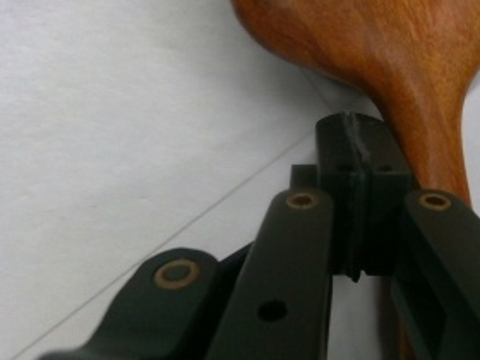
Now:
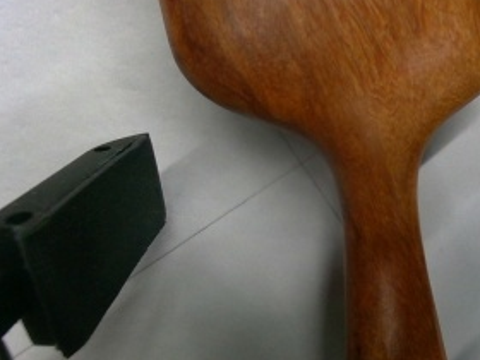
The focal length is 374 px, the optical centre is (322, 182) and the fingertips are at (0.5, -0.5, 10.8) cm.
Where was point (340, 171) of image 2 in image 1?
[395, 113]
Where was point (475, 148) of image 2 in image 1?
out of view
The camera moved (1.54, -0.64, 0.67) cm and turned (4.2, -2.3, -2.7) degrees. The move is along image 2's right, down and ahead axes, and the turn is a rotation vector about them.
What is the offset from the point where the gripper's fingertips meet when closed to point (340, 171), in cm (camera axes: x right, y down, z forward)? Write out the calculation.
In image 1: (395, 113)
Lens distortion: small
With the camera's turn undone = (395, 113) rotated by (-4.2, 2.3, 2.7) degrees = (412, 144)
Disparity in x = 412 − 340 = 72 px
Pixels from centre = 412 − 322 = 90 px
Depth = (focal length × move right − pixels from centre × move ahead) ÷ disparity = (374 × 1.54 − 90 × 0.67) ÷ 72 = (575.96 − 60.3) ÷ 72 = 515.66 ÷ 72 = 7.2 cm
Right of the camera = (x − centre x) × depth ÷ focal length = (340 − 322) × 7.2 ÷ 374 = 0.3 cm
Down from the camera = (y − centre y) × depth ÷ focal length = (171 − 182) × 7.2 ÷ 374 = -0.2 cm
Offset = (right, down, depth) − fingertips = (0.3, -0.2, 7.2) − (0.5, -0.5, 10.8) = (-0.2, 0.3, -3.6) cm
Is that point where the fingertips would close? maybe
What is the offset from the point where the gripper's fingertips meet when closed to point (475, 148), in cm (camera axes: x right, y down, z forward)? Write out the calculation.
In image 1: out of view, so can't triangulate
Estimated depth ≈ 11.4 cm
Right of the camera = (x − centre x) × depth ÷ focal length = (475 − 322) × 11.4 ÷ 374 = 4.7 cm
Down from the camera = (y − centre y) × depth ÷ focal length = (148 − 182) × 11.4 ÷ 374 = -1.0 cm
Offset = (right, down, depth) − fingertips = (4.7, -1.0, 11.4) − (0.5, -0.5, 10.8) = (4.2, -0.5, 0.6) cm
Is that point where the fingertips would close? maybe
